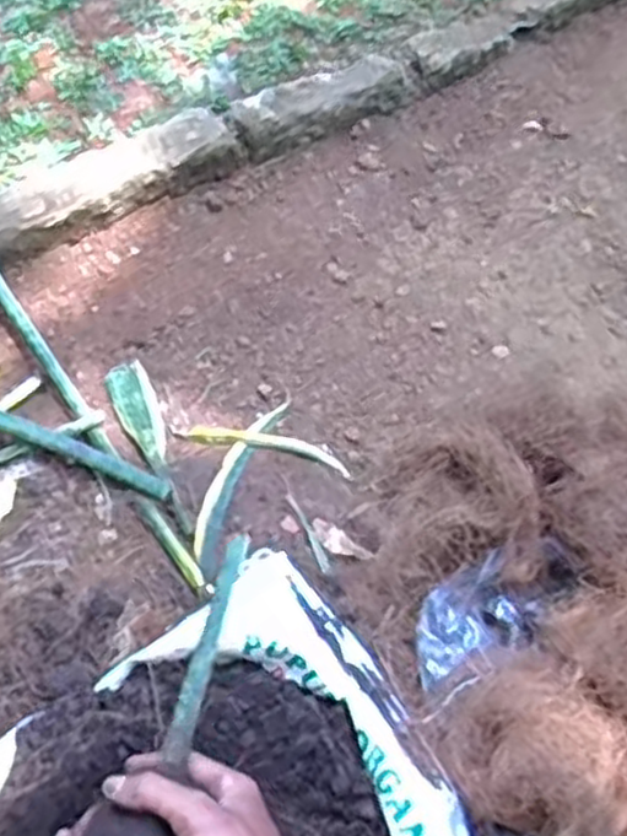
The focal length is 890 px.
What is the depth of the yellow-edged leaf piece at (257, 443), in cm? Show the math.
Edges: (177, 433), (349, 472)
Physical size ≈ 17.9 cm
Size in pixels = √((349 - 177)² + (472 - 433)²) = 176 px
Distance = focal length × physical size / size in pixels = 890 × 17.9 / 176 = 90.5 cm
